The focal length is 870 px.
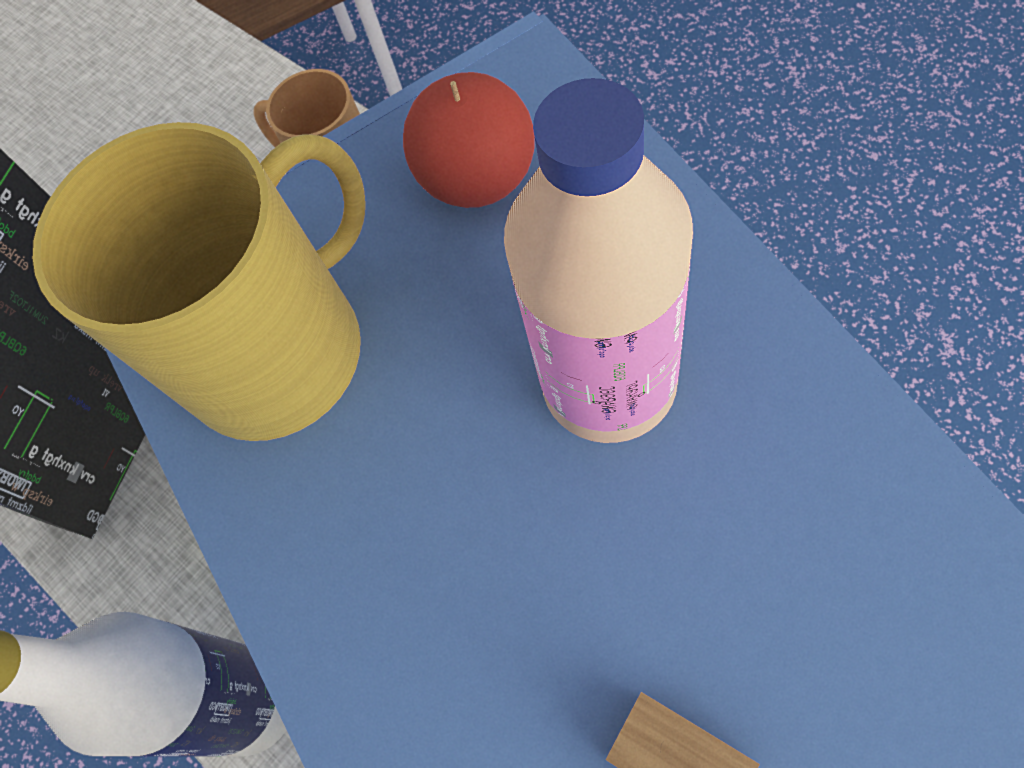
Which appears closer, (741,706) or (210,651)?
(741,706)

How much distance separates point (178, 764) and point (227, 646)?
1.072m

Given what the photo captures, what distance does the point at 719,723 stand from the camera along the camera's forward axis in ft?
1.087

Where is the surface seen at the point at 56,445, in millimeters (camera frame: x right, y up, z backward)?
(-342, -46, -651)

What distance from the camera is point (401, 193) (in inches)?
17.72

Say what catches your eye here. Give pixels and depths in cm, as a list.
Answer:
- bottle (600, 264): 25.9 cm

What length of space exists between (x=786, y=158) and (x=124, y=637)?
5.319 feet

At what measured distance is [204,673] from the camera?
20.09 inches

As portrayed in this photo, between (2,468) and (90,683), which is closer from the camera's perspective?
(90,683)

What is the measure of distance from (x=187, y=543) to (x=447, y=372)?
15.92 inches

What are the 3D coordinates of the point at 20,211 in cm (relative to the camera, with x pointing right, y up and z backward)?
(-32.2, 11.3, -56.8)

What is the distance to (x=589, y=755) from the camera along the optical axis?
1.093 feet

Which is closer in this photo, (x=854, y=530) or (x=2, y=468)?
(x=854, y=530)

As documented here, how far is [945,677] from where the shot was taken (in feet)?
1.073

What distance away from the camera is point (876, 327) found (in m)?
1.594

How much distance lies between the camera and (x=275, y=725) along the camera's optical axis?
61.6cm

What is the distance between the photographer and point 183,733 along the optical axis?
0.501 m

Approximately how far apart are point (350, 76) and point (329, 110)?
133.5cm
